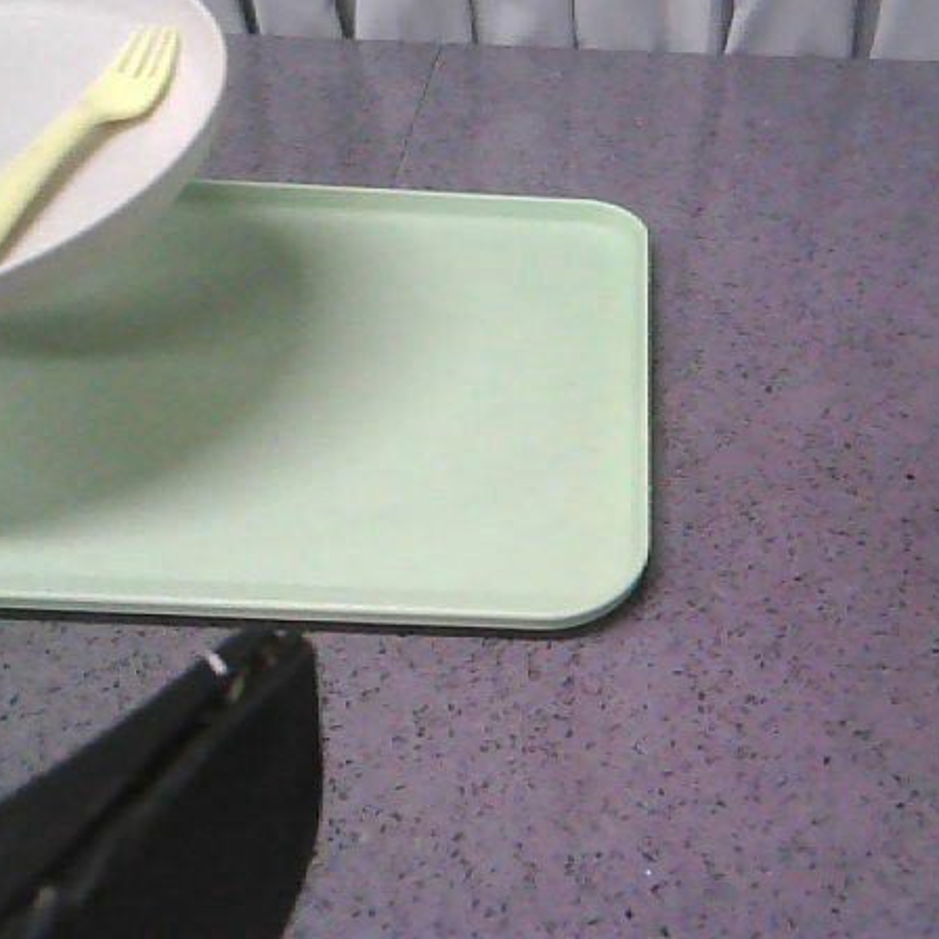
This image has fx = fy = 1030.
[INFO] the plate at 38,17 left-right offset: 0.242 meters to the left.
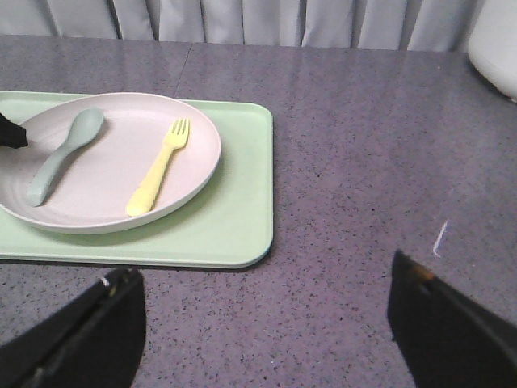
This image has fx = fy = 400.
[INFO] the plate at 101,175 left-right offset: 0.164 meters to the left.
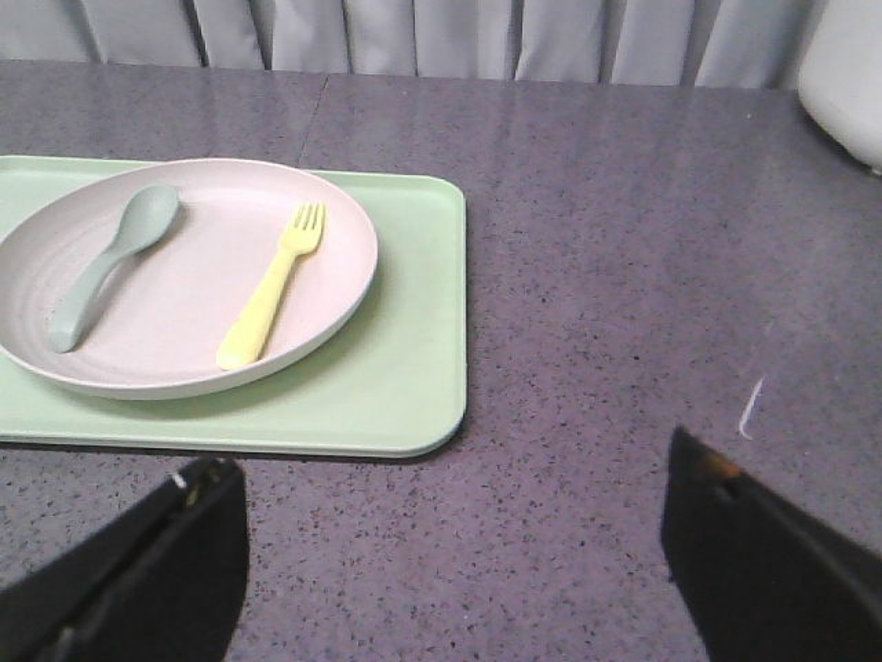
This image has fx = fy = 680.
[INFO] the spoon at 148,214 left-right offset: 0.202 meters to the left.
